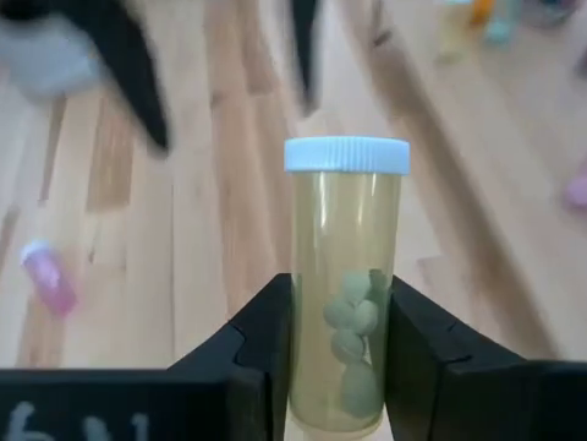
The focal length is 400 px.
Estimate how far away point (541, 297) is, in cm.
24.2
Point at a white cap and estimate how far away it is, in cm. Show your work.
Pixel: (330, 153)
Edges: (285, 153), (408, 156)
Size in pixels = sqrt((408 - 285)^2 + (156 - 153)^2) = 123 px
True size ≈ 2.6 cm
Depth = focal length * true size / size in pixels = 400 * 2.6 / 123 = 8.5 cm
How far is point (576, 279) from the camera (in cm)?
24.4
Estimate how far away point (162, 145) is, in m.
0.138
